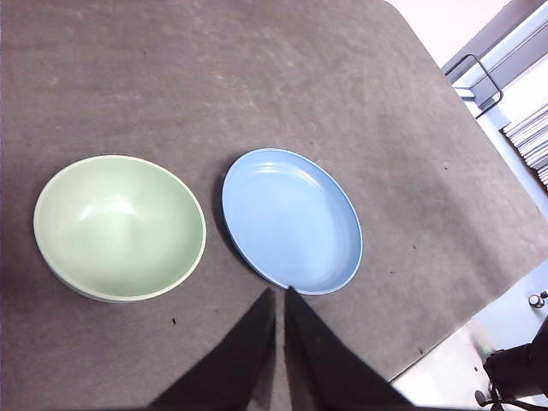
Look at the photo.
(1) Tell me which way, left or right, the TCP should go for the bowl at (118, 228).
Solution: Left.
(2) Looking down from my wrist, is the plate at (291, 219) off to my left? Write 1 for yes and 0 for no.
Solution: 0
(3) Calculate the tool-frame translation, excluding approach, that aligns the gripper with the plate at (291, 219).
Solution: Right by 0.5 inches, then down by 4.6 inches.
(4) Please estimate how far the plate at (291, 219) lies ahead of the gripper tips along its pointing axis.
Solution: 13.8 inches.
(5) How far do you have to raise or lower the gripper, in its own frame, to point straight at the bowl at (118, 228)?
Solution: Down by 3.1 inches.
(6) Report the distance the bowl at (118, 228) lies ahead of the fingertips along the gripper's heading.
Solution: 9.4 inches.
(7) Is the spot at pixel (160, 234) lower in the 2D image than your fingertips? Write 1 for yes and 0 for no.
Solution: 0.
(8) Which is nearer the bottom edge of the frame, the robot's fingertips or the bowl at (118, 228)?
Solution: The robot's fingertips.
